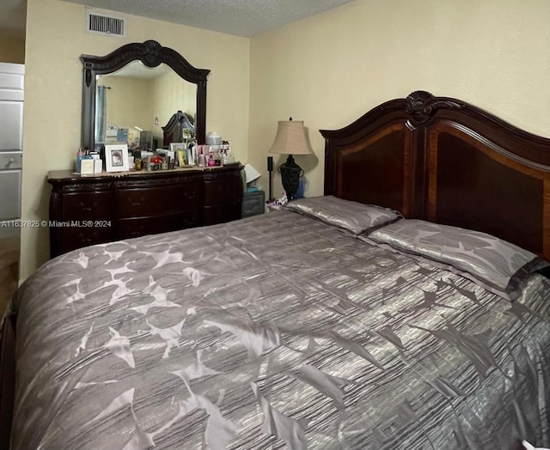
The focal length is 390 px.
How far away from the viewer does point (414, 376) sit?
1088 mm

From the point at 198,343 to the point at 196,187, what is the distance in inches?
97.6

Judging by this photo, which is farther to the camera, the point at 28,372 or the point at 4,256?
the point at 4,256

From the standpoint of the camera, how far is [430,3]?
98.2 inches

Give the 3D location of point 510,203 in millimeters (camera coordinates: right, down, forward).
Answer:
(1262, -117, 2096)

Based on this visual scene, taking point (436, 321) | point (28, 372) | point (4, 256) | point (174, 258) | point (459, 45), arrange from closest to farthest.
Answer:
point (28, 372) < point (436, 321) < point (174, 258) < point (459, 45) < point (4, 256)

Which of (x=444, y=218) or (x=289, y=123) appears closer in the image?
(x=444, y=218)

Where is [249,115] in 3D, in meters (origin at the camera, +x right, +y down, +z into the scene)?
(-0.28, -1.20, 4.28)

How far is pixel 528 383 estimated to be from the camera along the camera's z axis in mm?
1262

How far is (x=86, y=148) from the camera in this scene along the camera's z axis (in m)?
3.31

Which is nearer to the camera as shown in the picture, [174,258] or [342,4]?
[174,258]

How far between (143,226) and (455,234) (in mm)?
2373

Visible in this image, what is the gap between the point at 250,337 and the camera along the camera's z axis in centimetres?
122

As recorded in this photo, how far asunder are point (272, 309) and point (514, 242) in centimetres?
148

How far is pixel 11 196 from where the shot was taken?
15.7ft

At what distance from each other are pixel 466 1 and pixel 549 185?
1.21 meters

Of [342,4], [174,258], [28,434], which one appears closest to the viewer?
[28,434]

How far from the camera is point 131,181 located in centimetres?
313

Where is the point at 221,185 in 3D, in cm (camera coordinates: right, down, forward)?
(-50, -37, 366)

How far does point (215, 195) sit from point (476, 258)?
240cm

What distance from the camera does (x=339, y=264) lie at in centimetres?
190

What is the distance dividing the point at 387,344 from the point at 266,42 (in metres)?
3.55

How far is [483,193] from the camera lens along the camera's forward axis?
7.23 feet
